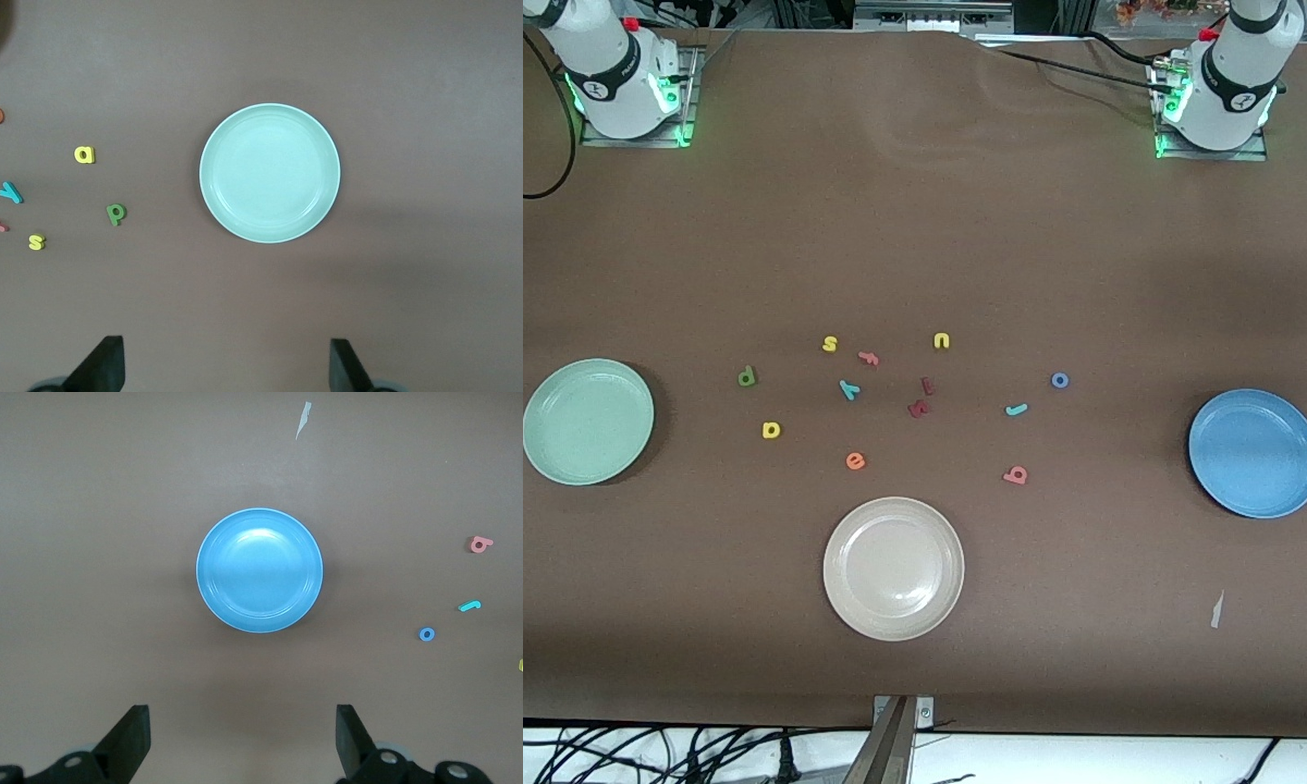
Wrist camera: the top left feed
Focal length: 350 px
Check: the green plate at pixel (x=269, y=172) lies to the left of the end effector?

No.

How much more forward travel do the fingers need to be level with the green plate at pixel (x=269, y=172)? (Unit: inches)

14.3

